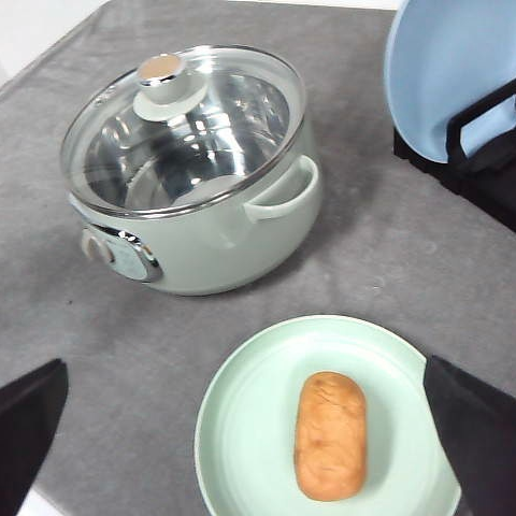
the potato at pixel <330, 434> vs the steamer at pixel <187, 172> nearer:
potato
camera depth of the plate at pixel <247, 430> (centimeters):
39.7
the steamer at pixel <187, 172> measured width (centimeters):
22.6
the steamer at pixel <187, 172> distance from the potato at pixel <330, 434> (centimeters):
35.2
